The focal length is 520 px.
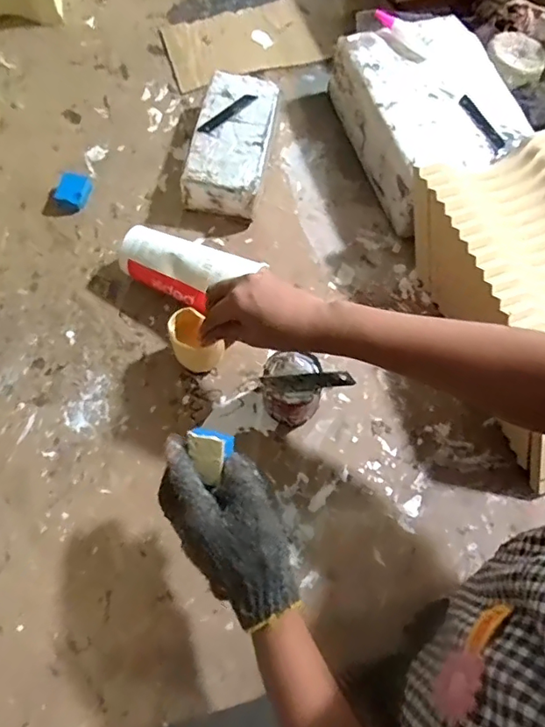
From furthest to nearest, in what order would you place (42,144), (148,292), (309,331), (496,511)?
(42,144) → (148,292) → (496,511) → (309,331)

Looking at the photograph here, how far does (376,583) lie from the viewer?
0.530m

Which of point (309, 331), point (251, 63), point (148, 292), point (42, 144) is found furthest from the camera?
point (251, 63)

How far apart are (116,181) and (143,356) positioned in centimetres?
27.6

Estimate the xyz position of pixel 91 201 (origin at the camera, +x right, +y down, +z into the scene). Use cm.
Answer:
(-24.6, -22.0, 70.4)

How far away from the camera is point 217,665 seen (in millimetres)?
499

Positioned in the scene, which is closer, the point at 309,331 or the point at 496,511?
the point at 309,331

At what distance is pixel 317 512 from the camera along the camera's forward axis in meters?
0.557

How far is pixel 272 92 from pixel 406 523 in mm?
601

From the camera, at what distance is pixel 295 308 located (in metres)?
0.481

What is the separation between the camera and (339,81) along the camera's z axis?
75.1cm

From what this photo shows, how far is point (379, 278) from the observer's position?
0.687 meters

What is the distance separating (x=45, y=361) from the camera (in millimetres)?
613

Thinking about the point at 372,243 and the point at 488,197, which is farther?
the point at 372,243

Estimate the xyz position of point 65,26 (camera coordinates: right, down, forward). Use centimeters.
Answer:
(-33.6, -54.6, 83.8)

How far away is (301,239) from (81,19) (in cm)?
54.3

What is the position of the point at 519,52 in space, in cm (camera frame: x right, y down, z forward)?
(36.9, -46.6, 77.4)

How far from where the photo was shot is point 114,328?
637 mm

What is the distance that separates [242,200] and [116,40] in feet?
1.336

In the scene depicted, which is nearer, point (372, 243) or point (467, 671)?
point (467, 671)

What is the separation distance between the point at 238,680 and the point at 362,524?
19.2 centimetres

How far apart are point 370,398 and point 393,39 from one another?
51.1cm

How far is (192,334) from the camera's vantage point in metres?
0.566
